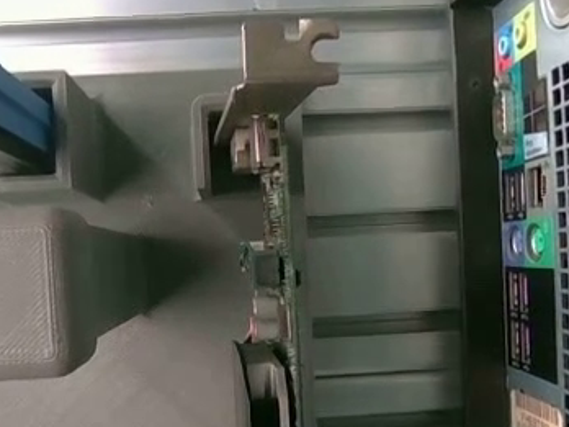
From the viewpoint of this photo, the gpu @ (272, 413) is 16.6 cm away.
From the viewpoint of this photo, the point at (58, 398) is 23.6 cm away.
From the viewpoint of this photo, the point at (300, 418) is 16.6 cm away.
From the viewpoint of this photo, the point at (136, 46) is 25.3 cm away.
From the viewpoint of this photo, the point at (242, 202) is 24.6 cm away.
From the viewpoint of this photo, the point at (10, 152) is 17.7 cm away.
